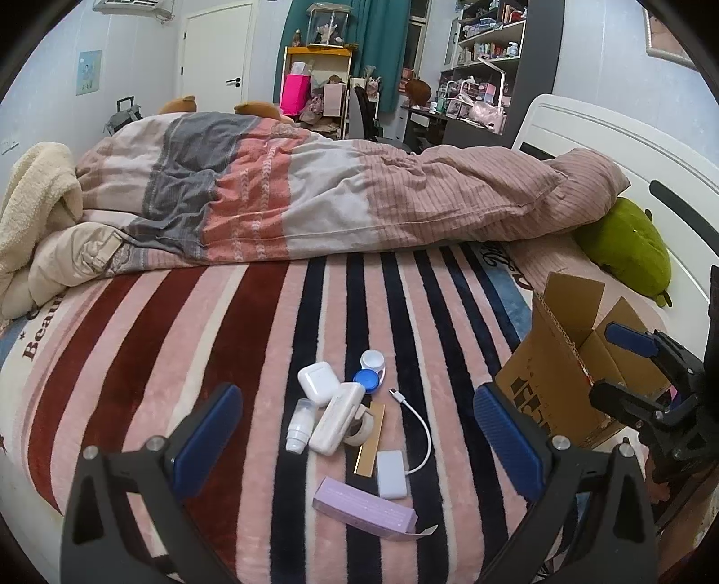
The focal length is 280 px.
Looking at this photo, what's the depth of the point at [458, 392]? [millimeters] Roughly 325 millimeters.
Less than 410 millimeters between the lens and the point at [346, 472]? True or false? True.
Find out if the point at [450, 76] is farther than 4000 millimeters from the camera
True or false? False.
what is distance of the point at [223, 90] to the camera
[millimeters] Roughly 1966 millimeters.
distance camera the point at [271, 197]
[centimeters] Roughly 44.7 centimeters.
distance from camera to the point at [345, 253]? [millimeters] Roughly 529 millimeters.
